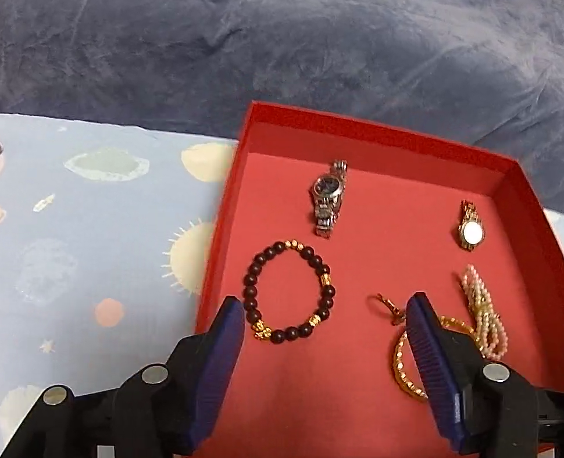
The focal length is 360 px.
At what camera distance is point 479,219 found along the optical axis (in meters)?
0.26

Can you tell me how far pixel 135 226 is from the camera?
23.1cm

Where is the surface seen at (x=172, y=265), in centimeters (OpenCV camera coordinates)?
(-6.9, 2.3, 21.8)

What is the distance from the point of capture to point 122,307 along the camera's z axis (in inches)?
7.67

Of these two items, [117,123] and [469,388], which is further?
[117,123]

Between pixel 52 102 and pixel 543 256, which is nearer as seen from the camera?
pixel 543 256

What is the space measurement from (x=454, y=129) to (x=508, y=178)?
443mm

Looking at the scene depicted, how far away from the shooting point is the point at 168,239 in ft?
0.76

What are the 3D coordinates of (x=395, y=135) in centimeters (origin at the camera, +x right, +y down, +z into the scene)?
(8.7, -7.3, 26.5)

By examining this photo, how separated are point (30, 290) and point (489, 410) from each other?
24.2 centimetres

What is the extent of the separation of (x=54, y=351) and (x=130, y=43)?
0.64 m

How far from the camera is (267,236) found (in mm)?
242

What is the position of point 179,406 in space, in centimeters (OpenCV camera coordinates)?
(-2.4, 4.0, 7.3)

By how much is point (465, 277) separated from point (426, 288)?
0.03 metres

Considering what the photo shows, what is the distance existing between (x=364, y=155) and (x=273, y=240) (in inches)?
4.26

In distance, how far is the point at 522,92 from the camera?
0.61m

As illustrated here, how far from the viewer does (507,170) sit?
278mm

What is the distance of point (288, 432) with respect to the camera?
166 millimetres

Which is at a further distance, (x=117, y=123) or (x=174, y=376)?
(x=117, y=123)

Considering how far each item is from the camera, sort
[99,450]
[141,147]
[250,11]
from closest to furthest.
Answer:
[99,450] → [141,147] → [250,11]

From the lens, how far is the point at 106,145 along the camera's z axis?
0.901ft

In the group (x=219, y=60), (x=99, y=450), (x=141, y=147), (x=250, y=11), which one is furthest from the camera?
(x=219, y=60)

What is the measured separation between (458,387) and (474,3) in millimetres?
1086
